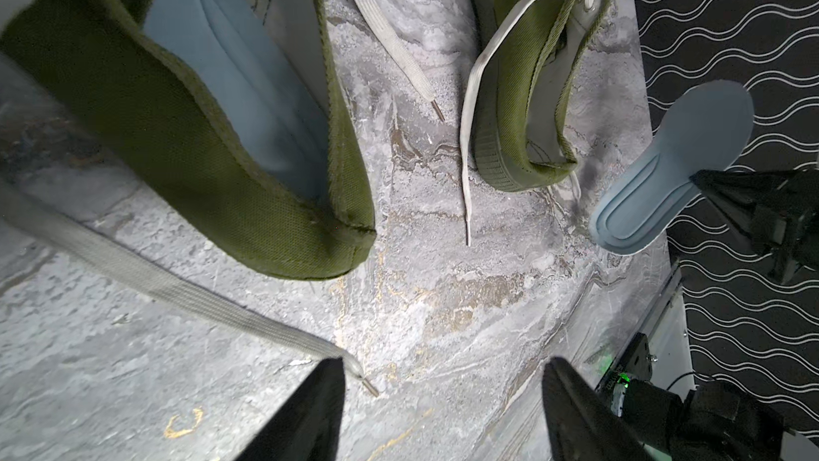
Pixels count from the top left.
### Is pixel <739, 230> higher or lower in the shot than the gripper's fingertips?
Higher.

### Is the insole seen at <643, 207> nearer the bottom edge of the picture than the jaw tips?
No.

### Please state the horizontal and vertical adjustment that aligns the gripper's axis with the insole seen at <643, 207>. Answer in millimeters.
Right 196 mm, down 75 mm.

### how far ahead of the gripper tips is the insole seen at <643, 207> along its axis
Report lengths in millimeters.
226 mm.

